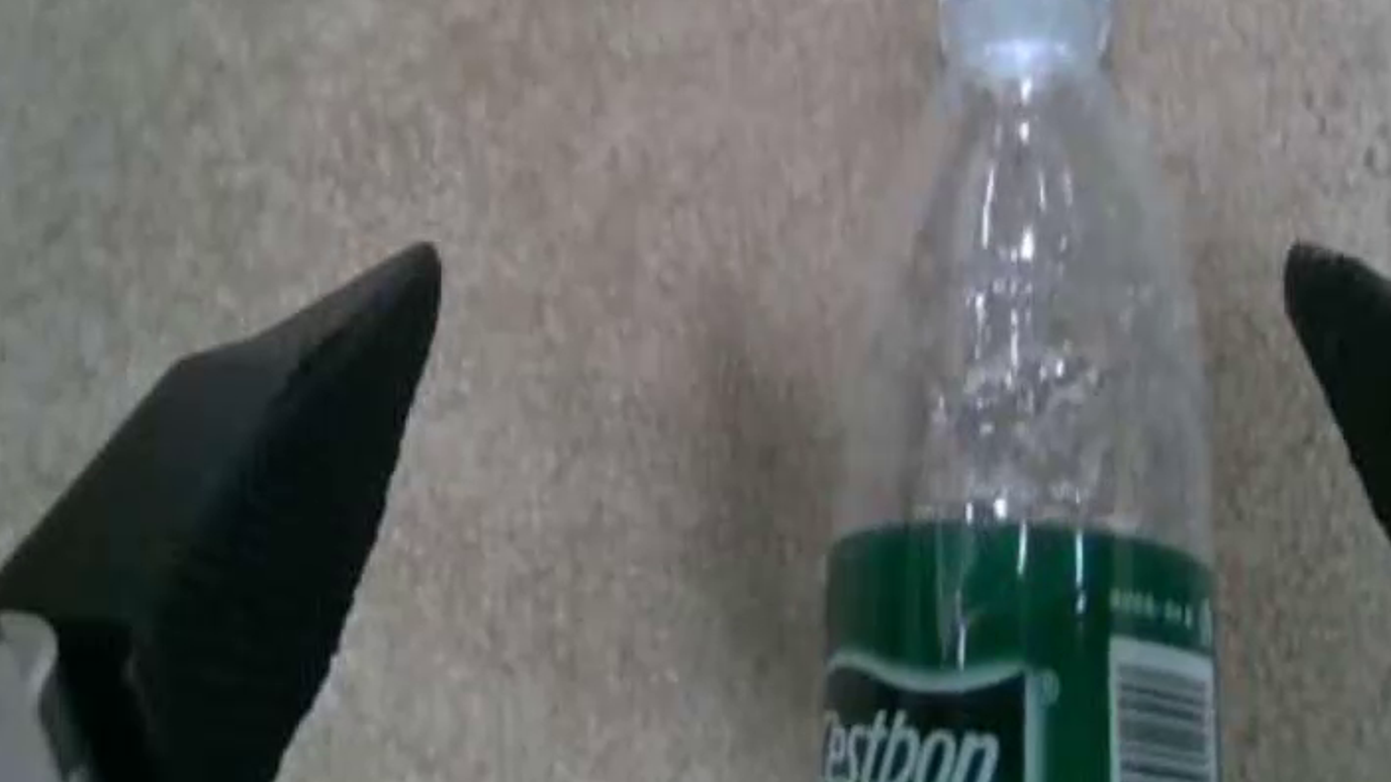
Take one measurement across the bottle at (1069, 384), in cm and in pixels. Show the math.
Real size ≈ 5.1 cm
Opposite edges: (853, 384), (1204, 384)
Size in the image = 1204 - 853 = 351 px
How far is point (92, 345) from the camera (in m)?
0.19
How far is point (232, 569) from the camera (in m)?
0.08
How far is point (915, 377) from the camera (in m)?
0.14
